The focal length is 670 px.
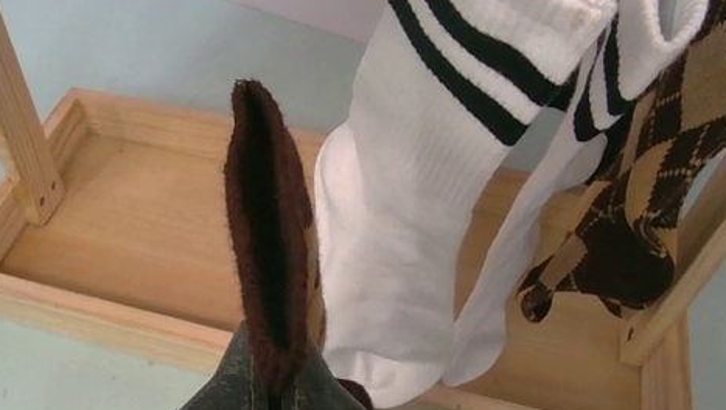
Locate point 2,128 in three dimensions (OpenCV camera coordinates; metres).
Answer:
(-0.284, -0.061, 0.503)

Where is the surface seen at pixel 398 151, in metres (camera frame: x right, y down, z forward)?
(0.012, -0.020, 0.258)

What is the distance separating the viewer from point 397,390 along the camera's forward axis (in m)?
0.368

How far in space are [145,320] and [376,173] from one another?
281 millimetres

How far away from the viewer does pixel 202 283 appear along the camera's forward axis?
0.561 metres

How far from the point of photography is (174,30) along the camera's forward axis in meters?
0.799

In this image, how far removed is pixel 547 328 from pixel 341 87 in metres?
0.344

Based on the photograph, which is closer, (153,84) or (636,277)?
(636,277)

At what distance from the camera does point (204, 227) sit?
23.59 inches

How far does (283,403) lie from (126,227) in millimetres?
541

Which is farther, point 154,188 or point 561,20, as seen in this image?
point 154,188

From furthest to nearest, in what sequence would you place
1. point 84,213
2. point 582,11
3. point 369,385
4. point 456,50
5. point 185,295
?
point 84,213 → point 185,295 → point 369,385 → point 456,50 → point 582,11

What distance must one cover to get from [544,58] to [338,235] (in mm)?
144

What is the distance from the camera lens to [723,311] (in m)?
0.588

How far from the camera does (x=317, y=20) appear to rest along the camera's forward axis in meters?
0.810

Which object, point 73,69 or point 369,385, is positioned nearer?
point 369,385

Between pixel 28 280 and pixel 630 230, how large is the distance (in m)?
0.423

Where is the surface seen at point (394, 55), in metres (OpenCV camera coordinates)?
(0.010, -0.051, 0.239)

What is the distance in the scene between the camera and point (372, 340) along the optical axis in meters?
0.341

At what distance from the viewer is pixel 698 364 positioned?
55.4cm

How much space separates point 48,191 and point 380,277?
0.403 m

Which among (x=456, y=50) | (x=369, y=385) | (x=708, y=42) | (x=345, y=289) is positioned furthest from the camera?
(x=369, y=385)

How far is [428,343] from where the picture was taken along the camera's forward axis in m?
0.345
